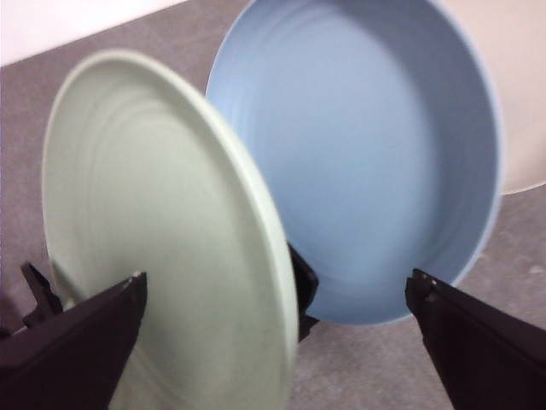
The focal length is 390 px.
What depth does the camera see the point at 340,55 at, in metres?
~0.224 metres.
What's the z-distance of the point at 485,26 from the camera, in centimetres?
~30.0 centimetres.
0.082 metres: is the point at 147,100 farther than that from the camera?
Yep.
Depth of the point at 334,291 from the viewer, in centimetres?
~24.3 centimetres.
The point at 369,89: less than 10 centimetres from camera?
Nope.
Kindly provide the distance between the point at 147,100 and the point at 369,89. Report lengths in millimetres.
~118 millimetres.
